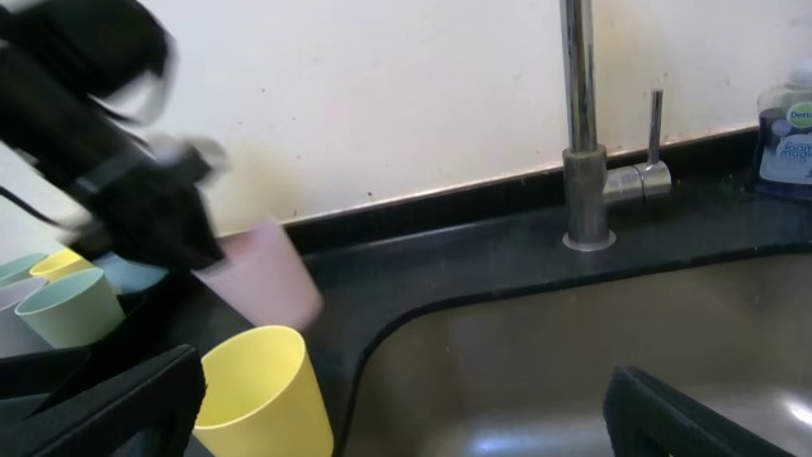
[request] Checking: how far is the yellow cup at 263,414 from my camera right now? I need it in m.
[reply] Roughly 0.204 m from the viewpoint.
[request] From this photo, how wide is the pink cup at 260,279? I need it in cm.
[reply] Looks like 6.8 cm.
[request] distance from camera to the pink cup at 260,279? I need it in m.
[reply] I'd estimate 0.327 m.
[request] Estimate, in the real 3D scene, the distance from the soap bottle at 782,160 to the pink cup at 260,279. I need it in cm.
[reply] About 48.0 cm.
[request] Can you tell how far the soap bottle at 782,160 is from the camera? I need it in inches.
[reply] The depth is 15.1 in.
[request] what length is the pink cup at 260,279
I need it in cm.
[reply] I'd say 10.5 cm.
